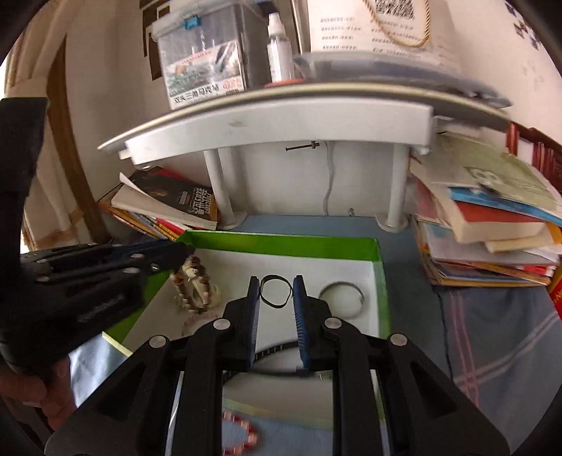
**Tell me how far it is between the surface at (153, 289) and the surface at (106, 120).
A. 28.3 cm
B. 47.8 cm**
B.

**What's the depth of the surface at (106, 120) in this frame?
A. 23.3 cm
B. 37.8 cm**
B.

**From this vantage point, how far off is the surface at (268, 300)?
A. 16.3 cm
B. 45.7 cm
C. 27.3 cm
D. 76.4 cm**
C.

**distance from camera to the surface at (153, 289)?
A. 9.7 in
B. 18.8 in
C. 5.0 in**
A.

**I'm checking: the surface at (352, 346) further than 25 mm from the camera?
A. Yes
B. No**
A.

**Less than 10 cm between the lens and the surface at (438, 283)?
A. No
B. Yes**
A.

